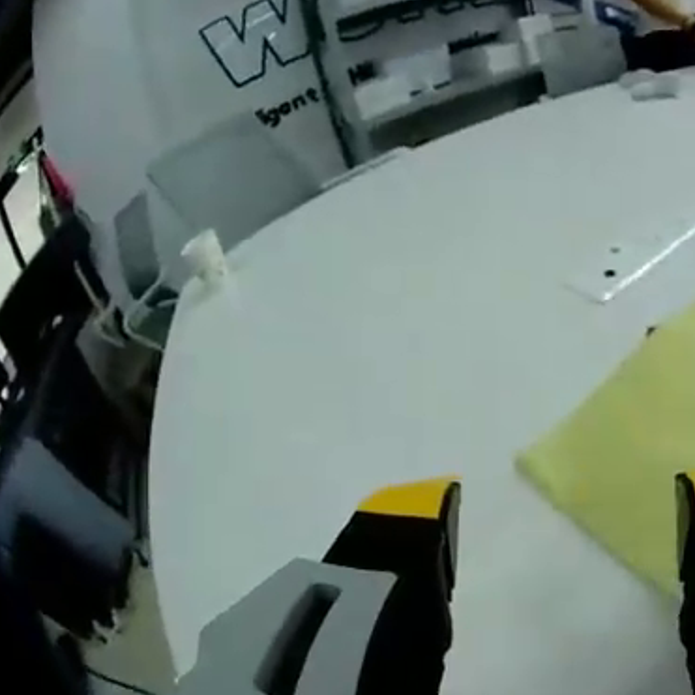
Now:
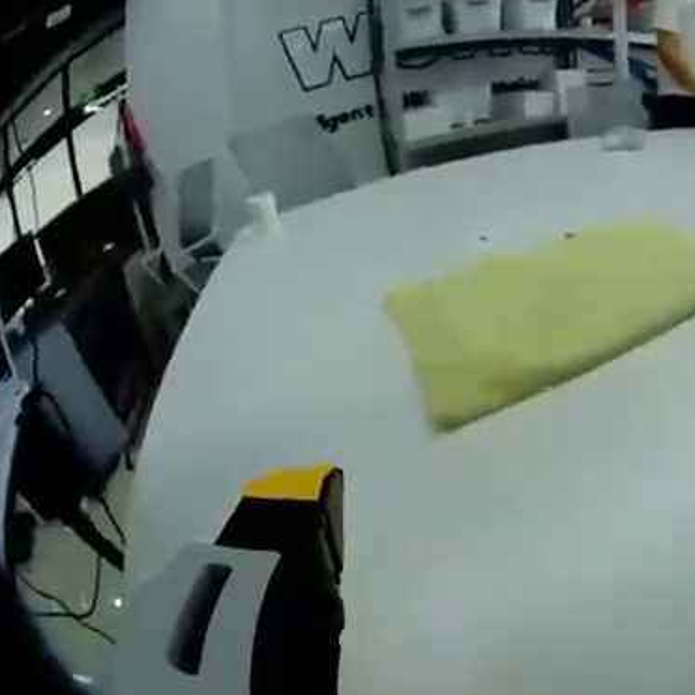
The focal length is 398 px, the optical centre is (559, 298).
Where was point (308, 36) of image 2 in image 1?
[232, 26]
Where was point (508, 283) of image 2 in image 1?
out of view
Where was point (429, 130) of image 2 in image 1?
[386, 103]
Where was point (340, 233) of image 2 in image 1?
[329, 281]
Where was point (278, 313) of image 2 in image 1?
[291, 502]
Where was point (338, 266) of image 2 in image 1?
[357, 366]
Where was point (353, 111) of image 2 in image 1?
[294, 99]
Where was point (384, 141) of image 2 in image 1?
[336, 126]
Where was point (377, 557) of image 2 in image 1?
out of view
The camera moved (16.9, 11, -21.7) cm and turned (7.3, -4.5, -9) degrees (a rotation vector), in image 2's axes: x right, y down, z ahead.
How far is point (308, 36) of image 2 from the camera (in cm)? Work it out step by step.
Same point in image 1: (232, 26)
Lens distortion: too large to triangulate
Depth by eye ≈ 169.5 cm
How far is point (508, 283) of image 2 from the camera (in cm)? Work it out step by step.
Same point in image 1: out of view, so can't triangulate
Depth by eye ≈ 41.8 cm
